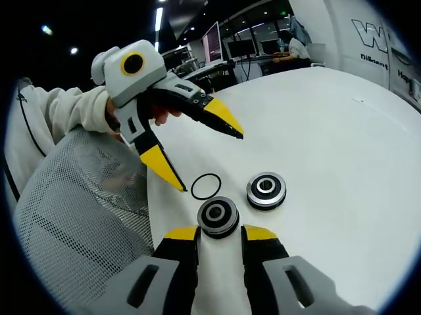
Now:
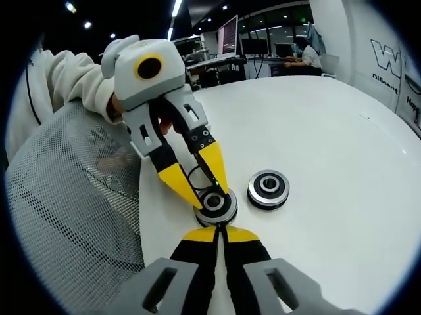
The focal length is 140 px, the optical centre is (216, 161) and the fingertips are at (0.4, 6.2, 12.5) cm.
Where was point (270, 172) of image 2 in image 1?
[266, 174]
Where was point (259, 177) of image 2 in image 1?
[256, 180]
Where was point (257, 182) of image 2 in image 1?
[254, 185]
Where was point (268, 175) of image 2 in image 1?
[264, 177]
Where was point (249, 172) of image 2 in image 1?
[246, 177]
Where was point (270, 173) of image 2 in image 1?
[266, 175]
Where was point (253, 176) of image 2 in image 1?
[250, 180]
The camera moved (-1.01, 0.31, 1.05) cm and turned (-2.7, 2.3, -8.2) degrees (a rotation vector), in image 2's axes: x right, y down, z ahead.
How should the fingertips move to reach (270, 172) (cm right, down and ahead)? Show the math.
Match in image 1: (266, 174)
Lens distortion: too large to triangulate
Estimated depth ~ 13.8 cm
Right of the camera ~ 5.7 cm
Down from the camera ~ 1.1 cm
Offset = (right, down, depth) - fingertips = (5.7, 1.1, 13.8) - (0.4, 6.2, 12.5) = (5.3, -5.1, 1.3) cm
Would the fingertips close on that exact spot? no
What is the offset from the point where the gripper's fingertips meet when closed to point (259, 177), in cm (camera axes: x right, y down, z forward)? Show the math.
Match in image 1: (256, 180)
Lens distortion: small
Corrected for the turn = (256, 180) rotated by (2.7, -2.3, 8.2) degrees = (247, 178)
Parallax in x = 247 - 259 = -12 px
Pixels from centre = 247 - 216 = 31 px
Depth = (focal length * move right - pixels from centre * move ahead) / parallax = (140 * (-1.01) - 31 * 1.05) / (-12) = (-141.4 - 32.55) / (-12) = -173.95 / (-12) = 14.5 cm
Right of the camera ~ 4.7 cm
Down from the camera ~ 1.7 cm
Offset = (right, down, depth) - fingertips = (4.7, 1.7, 14.5) - (0.4, 6.2, 12.5) = (4.3, -4.5, 2.0) cm
Would the fingertips close on that exact spot? no
